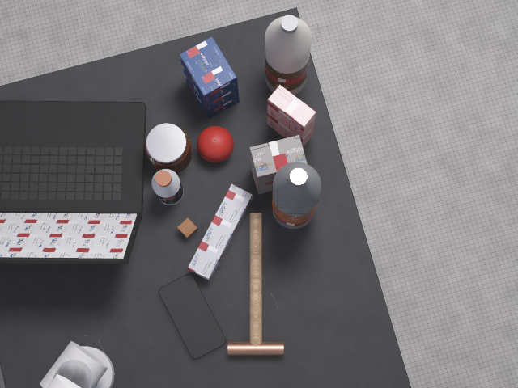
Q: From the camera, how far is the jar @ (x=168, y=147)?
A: about 6.2 feet
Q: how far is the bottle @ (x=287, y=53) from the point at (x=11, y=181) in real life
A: about 2.1 feet
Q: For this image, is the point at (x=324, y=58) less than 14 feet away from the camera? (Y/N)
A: Y
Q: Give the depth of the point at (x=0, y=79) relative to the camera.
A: about 9.1 feet
